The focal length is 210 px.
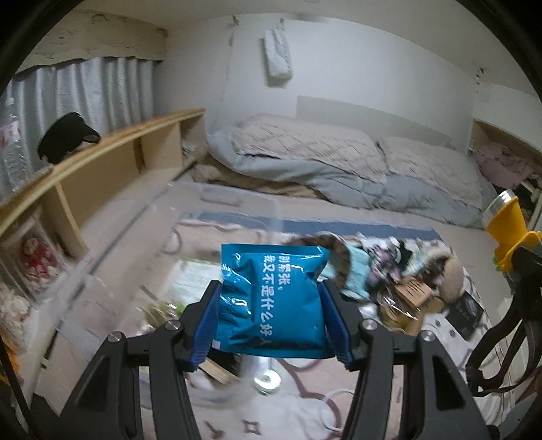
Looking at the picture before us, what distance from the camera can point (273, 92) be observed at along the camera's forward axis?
100.8 cm

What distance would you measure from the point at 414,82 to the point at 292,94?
2.713 ft

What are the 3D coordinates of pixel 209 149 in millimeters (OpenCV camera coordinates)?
(-242, -333, 771)

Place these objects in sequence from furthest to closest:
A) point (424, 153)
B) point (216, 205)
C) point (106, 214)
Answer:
point (424, 153)
point (106, 214)
point (216, 205)

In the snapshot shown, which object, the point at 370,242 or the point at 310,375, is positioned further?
the point at 370,242

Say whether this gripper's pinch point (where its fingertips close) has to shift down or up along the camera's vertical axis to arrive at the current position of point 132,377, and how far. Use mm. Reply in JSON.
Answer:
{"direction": "down", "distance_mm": 23}

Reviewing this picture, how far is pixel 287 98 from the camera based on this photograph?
3.356ft

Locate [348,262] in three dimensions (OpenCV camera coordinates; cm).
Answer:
(15.8, 6.1, 39.3)

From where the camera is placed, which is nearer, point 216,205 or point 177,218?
point 216,205

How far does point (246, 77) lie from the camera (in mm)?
954

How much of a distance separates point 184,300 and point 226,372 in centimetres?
15.2

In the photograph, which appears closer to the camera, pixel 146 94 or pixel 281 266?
pixel 281 266

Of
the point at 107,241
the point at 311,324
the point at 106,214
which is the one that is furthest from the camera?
the point at 106,214

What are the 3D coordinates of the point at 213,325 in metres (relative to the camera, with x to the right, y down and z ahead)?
(-0.027, 0.046, 0.093)

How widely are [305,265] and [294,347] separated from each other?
0.045m

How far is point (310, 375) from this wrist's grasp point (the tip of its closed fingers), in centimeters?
28.5

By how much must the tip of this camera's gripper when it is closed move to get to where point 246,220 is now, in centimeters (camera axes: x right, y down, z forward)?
(-7.2, -7.3, 53.0)

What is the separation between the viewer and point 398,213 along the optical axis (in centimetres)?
78.7

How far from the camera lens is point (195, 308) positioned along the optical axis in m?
0.090

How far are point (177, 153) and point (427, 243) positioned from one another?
116.4 cm

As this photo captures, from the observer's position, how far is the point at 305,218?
28.37 inches

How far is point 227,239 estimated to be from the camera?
0.583m

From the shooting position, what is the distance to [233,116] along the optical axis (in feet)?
3.630

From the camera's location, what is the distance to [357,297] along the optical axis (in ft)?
1.234

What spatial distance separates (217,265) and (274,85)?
1.069 meters

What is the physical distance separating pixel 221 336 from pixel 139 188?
0.932m

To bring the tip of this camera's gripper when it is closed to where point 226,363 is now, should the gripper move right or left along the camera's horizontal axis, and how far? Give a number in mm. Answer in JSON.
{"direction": "left", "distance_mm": 70}
